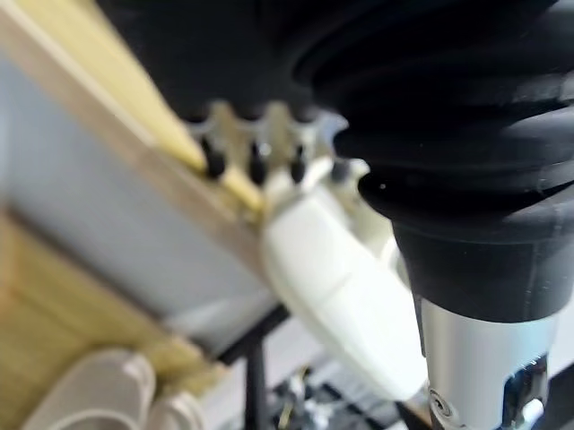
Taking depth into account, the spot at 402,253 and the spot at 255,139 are 0.105 m apart.
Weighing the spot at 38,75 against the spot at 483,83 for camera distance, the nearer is the spot at 483,83.
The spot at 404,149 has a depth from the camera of 0.061 m.
